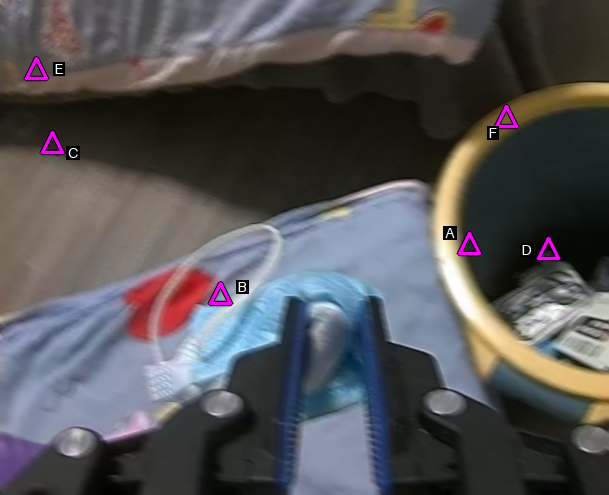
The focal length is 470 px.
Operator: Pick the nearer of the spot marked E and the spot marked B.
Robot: The spot marked B.
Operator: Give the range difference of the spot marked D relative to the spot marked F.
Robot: 11.2 centimeters.
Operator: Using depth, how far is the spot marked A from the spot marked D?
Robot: 16.3 centimeters.
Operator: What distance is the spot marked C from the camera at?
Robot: 115.8 centimeters.
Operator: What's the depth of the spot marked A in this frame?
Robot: 35.4 centimeters.
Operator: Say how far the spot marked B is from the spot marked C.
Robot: 104.8 centimeters.
